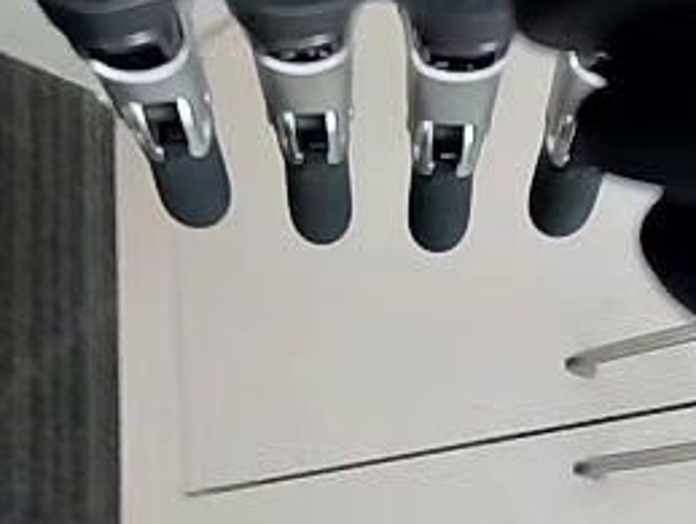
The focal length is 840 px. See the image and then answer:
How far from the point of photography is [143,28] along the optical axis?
130mm

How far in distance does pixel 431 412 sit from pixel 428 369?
30 mm

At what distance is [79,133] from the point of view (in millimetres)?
871

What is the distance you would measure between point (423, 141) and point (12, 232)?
2.275ft

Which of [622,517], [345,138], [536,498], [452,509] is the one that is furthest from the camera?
[452,509]

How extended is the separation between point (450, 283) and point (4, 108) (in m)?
0.471

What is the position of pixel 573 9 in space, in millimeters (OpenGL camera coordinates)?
(16, 17, -61)

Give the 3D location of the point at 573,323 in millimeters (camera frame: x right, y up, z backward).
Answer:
(135, -36, -490)

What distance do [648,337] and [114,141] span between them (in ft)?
2.023

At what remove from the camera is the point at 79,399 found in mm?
781

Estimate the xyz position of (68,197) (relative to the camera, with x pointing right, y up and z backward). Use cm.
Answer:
(-25.4, 5.4, -84.2)

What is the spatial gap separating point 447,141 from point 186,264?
2.123 ft

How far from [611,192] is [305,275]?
0.866ft

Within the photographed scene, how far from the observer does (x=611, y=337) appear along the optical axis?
0.469 metres

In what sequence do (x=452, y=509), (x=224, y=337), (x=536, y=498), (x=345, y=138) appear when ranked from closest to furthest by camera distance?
(x=345, y=138) < (x=536, y=498) < (x=452, y=509) < (x=224, y=337)

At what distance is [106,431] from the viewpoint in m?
0.791

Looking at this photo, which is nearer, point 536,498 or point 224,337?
point 536,498

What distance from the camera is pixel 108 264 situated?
33.49 inches

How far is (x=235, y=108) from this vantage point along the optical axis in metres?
0.782

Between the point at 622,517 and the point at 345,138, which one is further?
the point at 622,517

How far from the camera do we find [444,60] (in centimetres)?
13.4

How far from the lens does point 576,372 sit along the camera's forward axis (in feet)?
1.572
